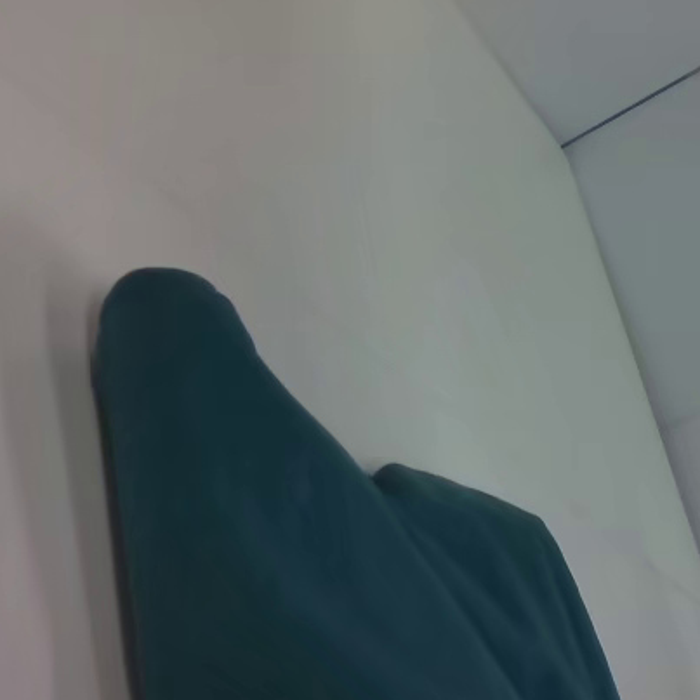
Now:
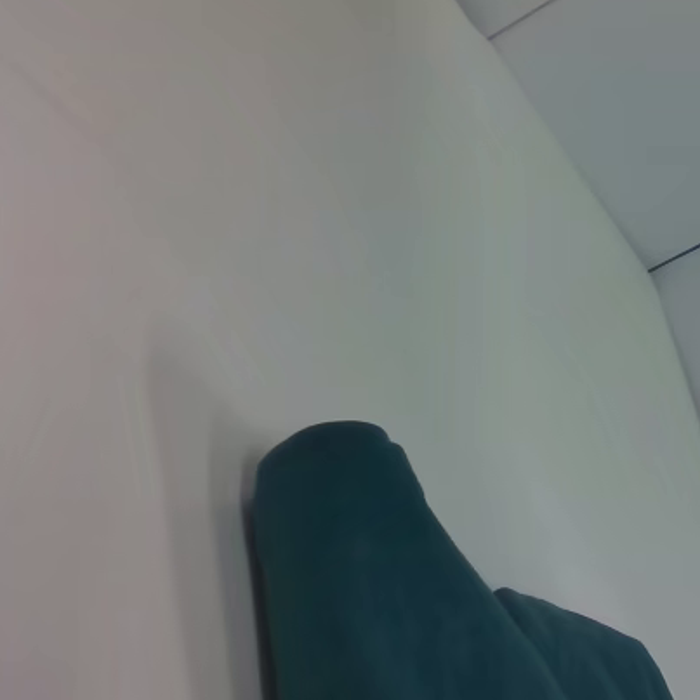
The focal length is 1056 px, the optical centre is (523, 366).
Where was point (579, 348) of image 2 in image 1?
[484, 218]
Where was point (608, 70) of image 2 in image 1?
out of view
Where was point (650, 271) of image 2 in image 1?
[563, 147]
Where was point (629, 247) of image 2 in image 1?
[541, 121]
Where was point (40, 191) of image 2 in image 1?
out of view
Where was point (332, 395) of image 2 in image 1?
[197, 250]
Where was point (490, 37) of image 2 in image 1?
out of view
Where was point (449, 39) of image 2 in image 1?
out of view
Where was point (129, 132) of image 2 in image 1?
out of view
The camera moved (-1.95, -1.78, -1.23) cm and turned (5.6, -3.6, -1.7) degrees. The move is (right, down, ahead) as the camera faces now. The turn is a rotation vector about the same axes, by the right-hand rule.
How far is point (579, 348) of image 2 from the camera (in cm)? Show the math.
Match in image 1: (484, 218)
Lens distortion: small
With the camera's turn undone = (484, 218) rotated by (-5.6, 3.6, 1.7) degrees = (553, 322)
Disparity in x = 553 - 579 = -26 px
Pixels from centre = 553 - 523 = 30 px
Depth = (focal length * move right - pixels from centre * move ahead) / disparity = (1056 * (-1.95) - 30 * (-1.23)) / (-26) = (-2059.2 - (-36.9)) / (-26) = -2022.3 / (-26) = 77.8 cm
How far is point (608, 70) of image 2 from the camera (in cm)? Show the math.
Match in image 1: out of view, so can't triangulate
Estimated depth ~ 101.3 cm
